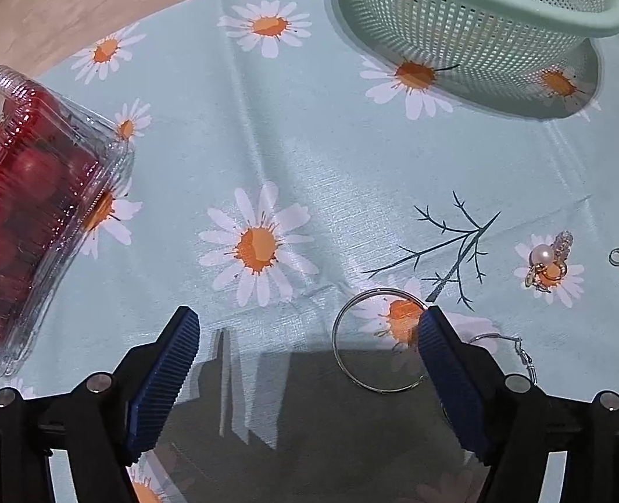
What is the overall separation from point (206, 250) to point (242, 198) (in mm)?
29

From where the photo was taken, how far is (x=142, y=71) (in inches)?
7.73

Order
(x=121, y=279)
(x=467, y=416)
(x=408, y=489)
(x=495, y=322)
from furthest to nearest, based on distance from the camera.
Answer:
(x=121, y=279) > (x=495, y=322) > (x=408, y=489) > (x=467, y=416)

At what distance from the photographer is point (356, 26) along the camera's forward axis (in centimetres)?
19.4

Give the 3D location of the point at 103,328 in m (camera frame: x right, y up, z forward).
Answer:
(-0.100, -0.040, 0.152)

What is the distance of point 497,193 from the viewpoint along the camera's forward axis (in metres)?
0.157

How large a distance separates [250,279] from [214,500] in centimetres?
10.0

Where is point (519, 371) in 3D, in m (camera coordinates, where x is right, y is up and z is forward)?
(0.090, -0.054, 0.130)

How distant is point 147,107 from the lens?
18.7 cm

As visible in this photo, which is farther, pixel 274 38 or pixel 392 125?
pixel 274 38

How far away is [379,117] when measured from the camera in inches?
6.75

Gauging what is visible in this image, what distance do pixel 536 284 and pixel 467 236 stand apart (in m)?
0.041

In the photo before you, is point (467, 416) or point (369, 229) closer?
point (467, 416)

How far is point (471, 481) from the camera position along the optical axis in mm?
116

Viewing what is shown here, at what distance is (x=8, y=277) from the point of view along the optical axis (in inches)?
5.59

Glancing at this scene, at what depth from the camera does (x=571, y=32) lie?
0.106 metres

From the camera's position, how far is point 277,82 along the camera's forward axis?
0.595 ft

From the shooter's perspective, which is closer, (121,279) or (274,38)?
(121,279)

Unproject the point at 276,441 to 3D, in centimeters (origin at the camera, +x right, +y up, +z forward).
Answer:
(-1.3, -7.6, 12.9)

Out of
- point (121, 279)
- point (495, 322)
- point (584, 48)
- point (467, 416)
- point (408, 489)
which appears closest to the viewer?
point (467, 416)

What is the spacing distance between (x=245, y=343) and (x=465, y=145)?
0.141m

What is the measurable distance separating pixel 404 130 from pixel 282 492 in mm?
175

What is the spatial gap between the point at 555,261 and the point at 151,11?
325mm
